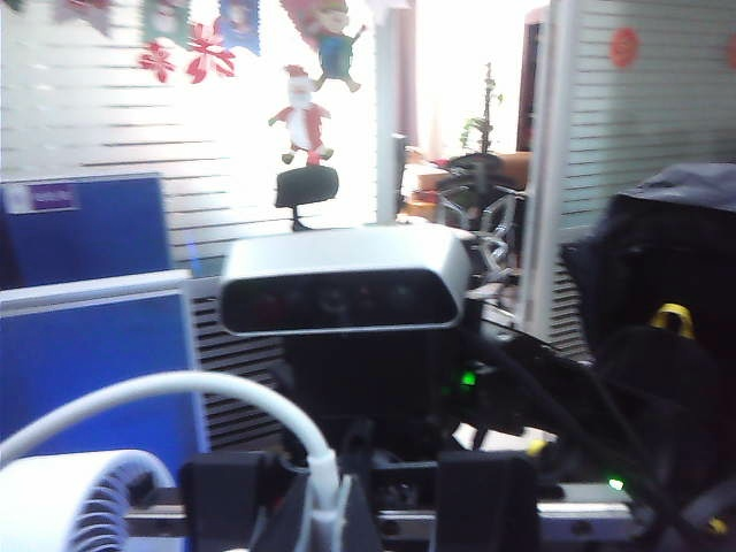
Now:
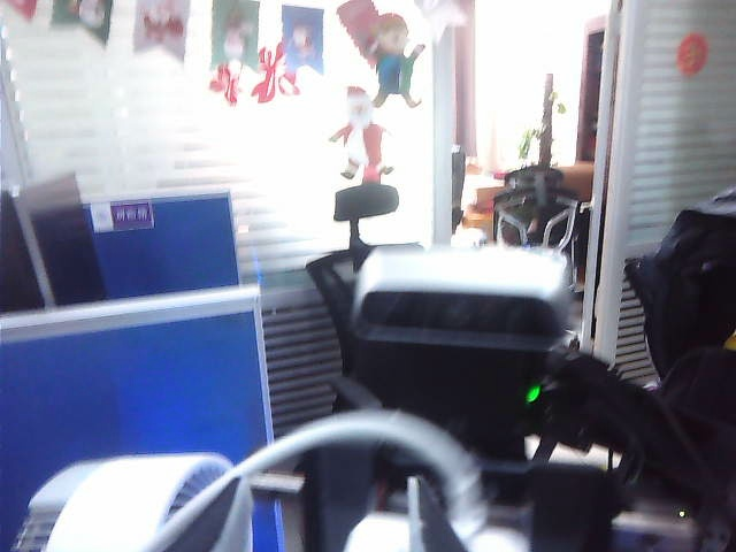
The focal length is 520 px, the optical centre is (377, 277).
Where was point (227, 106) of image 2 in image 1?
[157, 85]
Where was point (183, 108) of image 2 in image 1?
[109, 84]
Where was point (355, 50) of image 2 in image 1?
[294, 29]
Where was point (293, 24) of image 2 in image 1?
[228, 2]
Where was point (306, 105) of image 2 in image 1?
[243, 86]
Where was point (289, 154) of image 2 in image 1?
[225, 136]
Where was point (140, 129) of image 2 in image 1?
[62, 105]
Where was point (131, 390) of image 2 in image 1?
[43, 381]
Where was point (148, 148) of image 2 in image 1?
[71, 126]
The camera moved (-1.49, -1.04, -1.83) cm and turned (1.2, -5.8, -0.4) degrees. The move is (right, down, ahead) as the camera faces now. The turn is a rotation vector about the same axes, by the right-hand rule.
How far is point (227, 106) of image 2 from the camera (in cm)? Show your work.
In image 1: (157, 85)
Lens distortion: small
With the camera's turn undone = (157, 85) rotated by (-1.2, 5.8, 0.4) degrees = (219, 103)
Disparity in x = 219 - 227 = -8 px, too small to triangulate
Depth ≈ 169.3 cm
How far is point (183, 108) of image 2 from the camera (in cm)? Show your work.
In image 1: (109, 84)
Lens distortion: small
With the camera's turn undone = (109, 84) rotated by (-1.2, 5.8, 0.4) degrees = (175, 103)
Disparity in x = 175 - 183 = -8 px, too small to triangulate
Depth ≈ 166.8 cm
